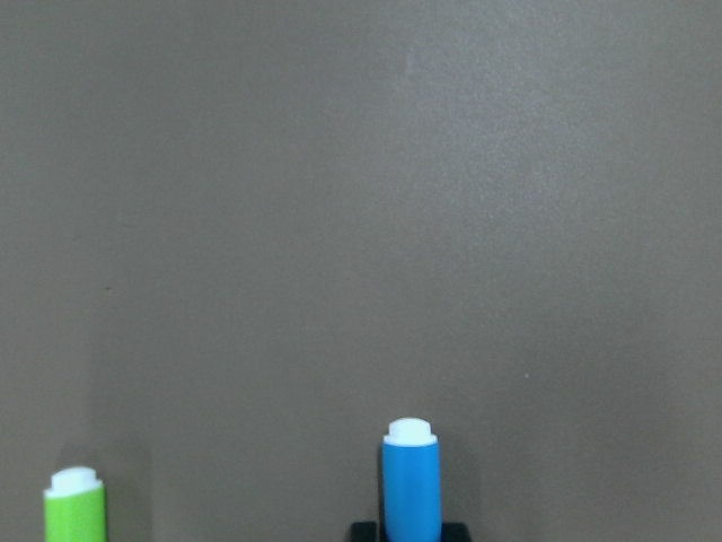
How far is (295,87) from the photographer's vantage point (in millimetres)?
181

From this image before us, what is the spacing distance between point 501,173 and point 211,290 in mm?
103

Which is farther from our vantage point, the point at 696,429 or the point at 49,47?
the point at 49,47

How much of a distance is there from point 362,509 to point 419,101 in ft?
0.44

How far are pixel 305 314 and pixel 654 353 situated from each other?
0.11m

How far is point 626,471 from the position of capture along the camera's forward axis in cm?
15.4

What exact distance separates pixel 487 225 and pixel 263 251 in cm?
7.4

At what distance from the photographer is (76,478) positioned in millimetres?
153

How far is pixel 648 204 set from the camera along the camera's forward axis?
0.17 metres

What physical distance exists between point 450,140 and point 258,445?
116 millimetres

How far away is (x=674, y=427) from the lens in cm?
15.6

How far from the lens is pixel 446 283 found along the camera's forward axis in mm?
167

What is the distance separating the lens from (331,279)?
169 millimetres

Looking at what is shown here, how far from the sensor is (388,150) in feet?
0.57

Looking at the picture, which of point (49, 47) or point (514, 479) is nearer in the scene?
point (514, 479)

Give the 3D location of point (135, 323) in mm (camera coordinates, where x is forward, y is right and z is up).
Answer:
(171, -74, -18)

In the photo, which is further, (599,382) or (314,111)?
(314,111)

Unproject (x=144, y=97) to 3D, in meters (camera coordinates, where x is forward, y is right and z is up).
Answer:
(0.184, -0.077, 0.061)

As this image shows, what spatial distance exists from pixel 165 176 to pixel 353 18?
8.6cm

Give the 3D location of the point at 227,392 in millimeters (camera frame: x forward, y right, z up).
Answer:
(165, -42, -39)

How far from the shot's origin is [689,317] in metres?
0.16
